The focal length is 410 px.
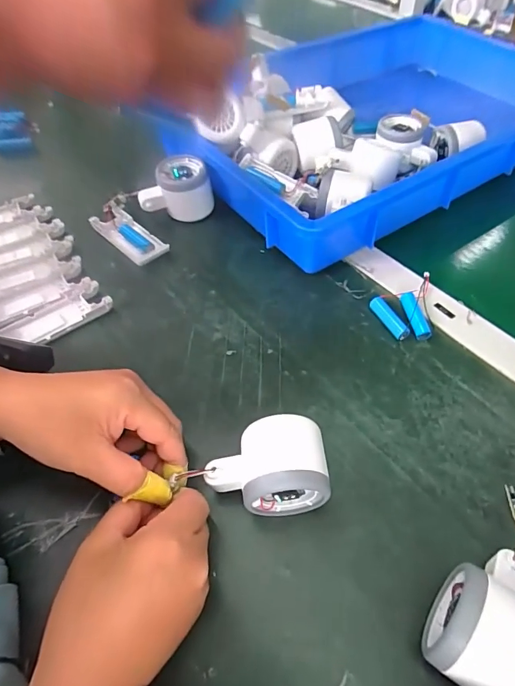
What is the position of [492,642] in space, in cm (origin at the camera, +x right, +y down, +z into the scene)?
(12.3, 15.7, 19.4)

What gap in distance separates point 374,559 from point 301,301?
24.7cm

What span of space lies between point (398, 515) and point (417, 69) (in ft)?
2.449

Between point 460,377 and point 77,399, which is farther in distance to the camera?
point 460,377

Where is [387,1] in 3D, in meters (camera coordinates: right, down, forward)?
(0.308, -0.786, 0.979)

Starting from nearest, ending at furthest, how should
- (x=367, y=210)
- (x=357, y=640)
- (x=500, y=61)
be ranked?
(x=357, y=640), (x=367, y=210), (x=500, y=61)

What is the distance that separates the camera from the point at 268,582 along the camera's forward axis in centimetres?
26.7

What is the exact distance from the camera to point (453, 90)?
0.691 meters

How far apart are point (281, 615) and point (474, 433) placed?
0.202 metres

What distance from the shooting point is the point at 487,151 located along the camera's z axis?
443mm

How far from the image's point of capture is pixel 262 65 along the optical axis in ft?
1.924

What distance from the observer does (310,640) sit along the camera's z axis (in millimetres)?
243

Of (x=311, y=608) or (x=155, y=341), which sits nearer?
(x=311, y=608)

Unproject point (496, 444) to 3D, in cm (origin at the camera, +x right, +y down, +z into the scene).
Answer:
(19.5, 8.3, 31.0)

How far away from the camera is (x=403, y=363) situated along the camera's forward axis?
0.367 m

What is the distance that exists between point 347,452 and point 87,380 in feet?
0.643

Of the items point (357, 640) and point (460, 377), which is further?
point (460, 377)

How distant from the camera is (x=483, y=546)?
26.5cm

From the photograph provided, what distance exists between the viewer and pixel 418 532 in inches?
10.87

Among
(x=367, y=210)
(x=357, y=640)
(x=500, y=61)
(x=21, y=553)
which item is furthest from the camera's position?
(x=500, y=61)

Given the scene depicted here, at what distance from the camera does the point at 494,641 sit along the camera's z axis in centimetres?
19.4

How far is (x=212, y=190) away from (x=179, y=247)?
0.278ft

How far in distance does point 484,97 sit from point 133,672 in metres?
0.857
